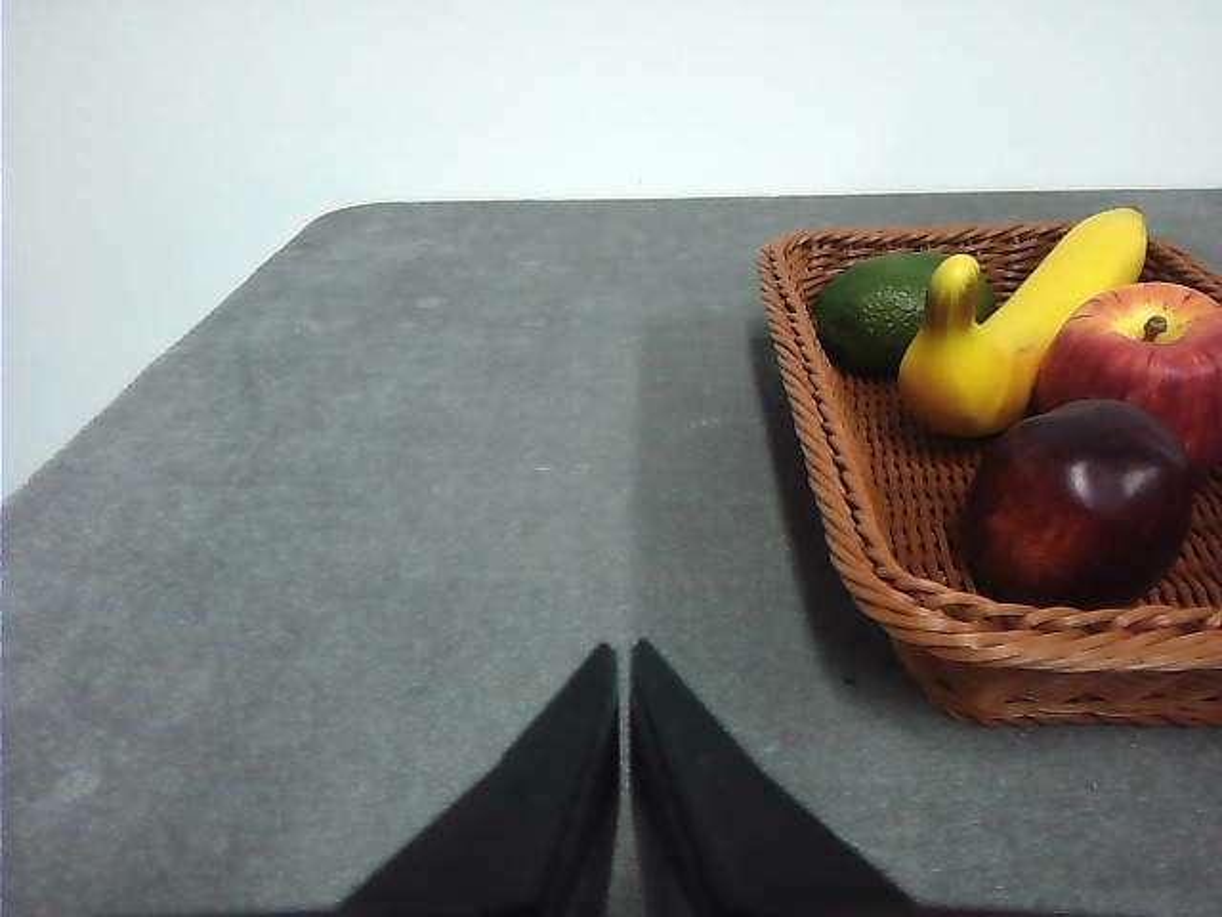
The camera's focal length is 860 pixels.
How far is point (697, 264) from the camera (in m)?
0.585
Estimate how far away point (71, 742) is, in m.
0.257
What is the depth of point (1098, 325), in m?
0.312
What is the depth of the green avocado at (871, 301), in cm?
38.8
